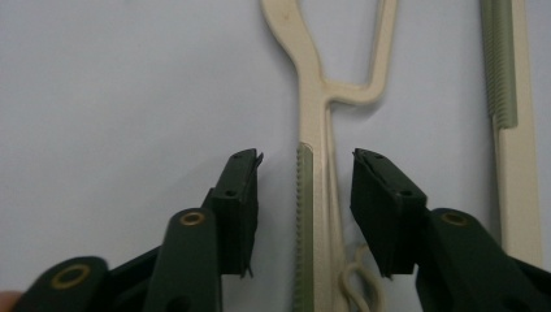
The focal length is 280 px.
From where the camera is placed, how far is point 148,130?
12.3 cm

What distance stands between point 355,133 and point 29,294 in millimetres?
110

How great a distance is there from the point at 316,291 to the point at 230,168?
5.1cm

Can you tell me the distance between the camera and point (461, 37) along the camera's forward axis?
137mm

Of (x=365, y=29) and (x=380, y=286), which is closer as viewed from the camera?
(x=380, y=286)

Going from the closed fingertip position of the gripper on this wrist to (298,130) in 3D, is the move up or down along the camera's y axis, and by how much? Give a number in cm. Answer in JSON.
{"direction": "up", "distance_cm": 1.8}

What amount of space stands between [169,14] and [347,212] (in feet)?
0.43

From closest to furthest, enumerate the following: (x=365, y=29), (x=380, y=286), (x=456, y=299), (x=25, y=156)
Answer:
(x=456, y=299) → (x=380, y=286) → (x=25, y=156) → (x=365, y=29)

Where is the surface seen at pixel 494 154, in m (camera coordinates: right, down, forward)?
(0.090, -0.001, 0.115)

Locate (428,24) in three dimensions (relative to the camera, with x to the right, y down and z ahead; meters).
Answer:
(0.077, -0.067, 0.141)

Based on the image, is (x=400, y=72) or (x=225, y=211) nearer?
(x=225, y=211)

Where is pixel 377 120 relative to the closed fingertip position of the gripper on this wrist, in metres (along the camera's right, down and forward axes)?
(0.035, -0.023, 0.009)

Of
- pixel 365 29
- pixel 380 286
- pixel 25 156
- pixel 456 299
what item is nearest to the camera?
pixel 456 299

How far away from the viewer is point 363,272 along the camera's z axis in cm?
9.9

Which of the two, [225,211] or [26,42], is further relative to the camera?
[26,42]

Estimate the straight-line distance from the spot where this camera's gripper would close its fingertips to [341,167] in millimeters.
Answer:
17

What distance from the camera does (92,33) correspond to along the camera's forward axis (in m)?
0.14

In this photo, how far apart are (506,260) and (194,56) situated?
0.447ft

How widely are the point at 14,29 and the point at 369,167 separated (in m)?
0.19

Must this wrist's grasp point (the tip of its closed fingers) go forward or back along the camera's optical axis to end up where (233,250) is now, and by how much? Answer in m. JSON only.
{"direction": "back", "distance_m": 0.044}

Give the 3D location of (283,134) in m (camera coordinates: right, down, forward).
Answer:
(0.003, -0.009, 0.121)

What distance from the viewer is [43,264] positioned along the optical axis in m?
0.10

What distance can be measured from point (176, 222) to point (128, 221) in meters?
0.06

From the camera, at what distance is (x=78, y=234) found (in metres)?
0.11

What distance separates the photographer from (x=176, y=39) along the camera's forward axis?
14.1cm

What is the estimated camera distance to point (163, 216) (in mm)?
109

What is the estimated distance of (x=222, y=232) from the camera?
69mm
